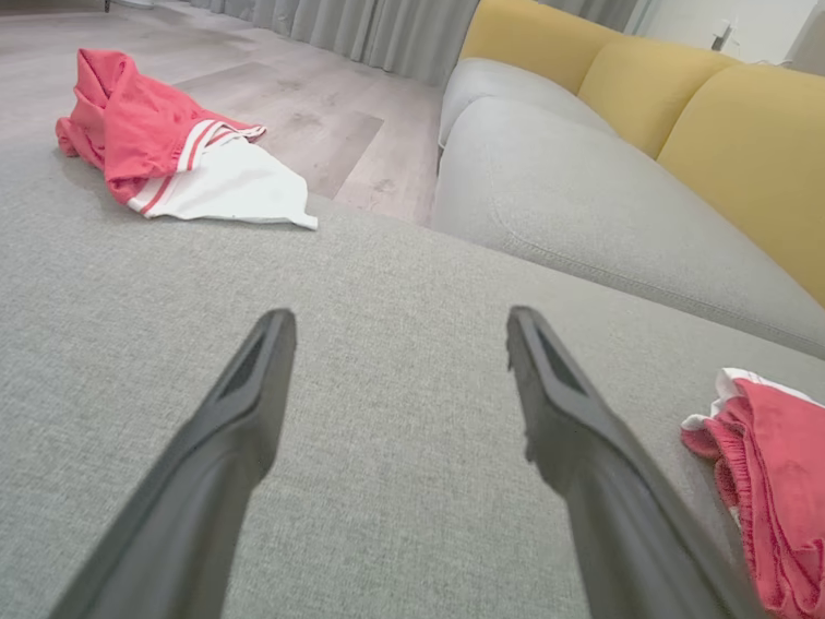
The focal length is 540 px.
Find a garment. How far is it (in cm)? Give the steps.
Pixel: (182, 166)
Endpoints: (78, 105), (312, 228)
Span in pixels = sqrt((312 - 78)**2 + (228 - 105)**2) = 264 px
Physical span ~ 18.9 cm
Distance from the camera = focal length * physical span / span in pixels = 540 * 18.9 / 264 = 38.7 cm
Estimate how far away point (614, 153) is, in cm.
124.3
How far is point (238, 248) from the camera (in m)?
0.35
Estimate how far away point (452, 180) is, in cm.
107.6
